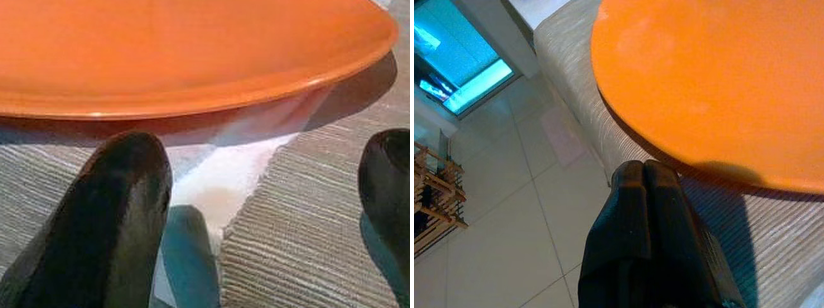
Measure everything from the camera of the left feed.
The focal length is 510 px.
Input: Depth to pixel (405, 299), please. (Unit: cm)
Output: 10.3 cm
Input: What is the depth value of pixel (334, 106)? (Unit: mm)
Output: 168 mm
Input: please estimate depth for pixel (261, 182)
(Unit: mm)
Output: 135 mm
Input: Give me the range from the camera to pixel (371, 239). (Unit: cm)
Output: 11.7 cm
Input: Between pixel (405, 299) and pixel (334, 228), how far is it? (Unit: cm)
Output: 2.3 cm
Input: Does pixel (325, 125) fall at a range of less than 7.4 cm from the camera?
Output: no
